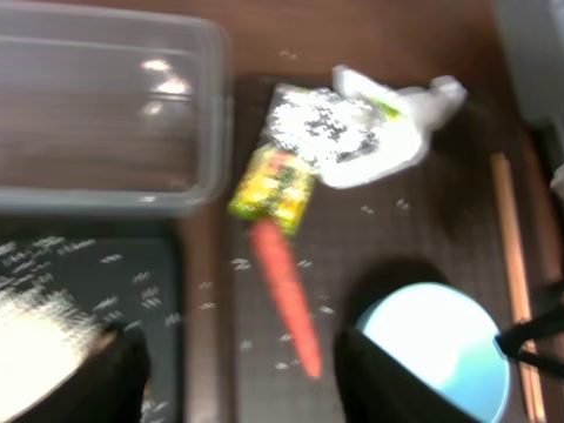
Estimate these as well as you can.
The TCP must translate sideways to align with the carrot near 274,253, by 27 mm right.
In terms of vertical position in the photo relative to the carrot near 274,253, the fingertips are further down.
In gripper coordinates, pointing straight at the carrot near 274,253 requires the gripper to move down.
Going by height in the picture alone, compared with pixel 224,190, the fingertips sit lower.
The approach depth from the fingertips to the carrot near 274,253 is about 189 mm.
